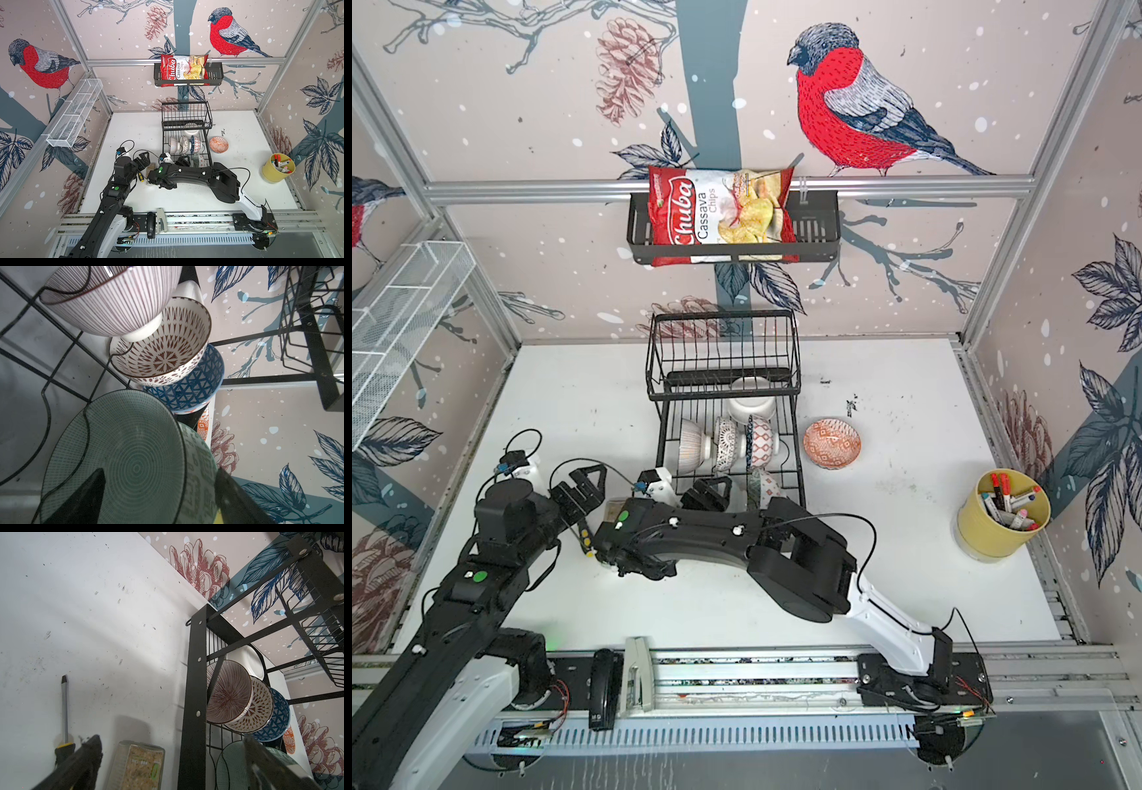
> Can you tell me the distance from the gripper's fingers to the brown-patterned bowl at (167, 355)?
A) 0.210 metres B) 0.146 metres C) 0.302 metres
B
> Robot, how far are your fingertips from the striped bowl at (111, 303)?
A) 0.103 metres B) 0.466 metres C) 0.049 metres D) 0.220 metres
A
> How much should the end effector move right or left, up or down, and forward or back to get to the blue bowl at (195, 386)?
A) right 0.050 metres, up 0.007 metres, forward 0.115 metres B) left 0.050 metres, up 0.007 metres, forward 0.115 metres
A
